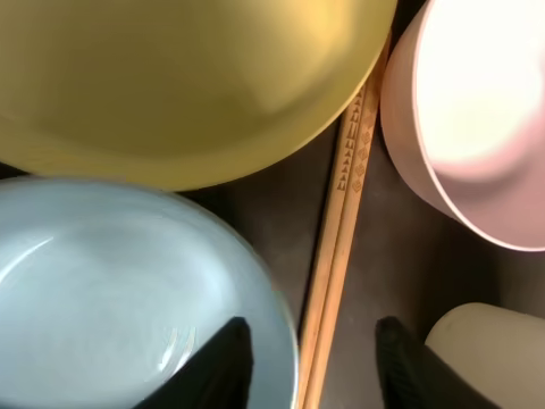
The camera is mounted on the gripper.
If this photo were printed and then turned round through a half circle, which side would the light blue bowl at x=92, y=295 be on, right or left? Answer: right
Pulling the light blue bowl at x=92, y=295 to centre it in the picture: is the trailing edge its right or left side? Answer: left
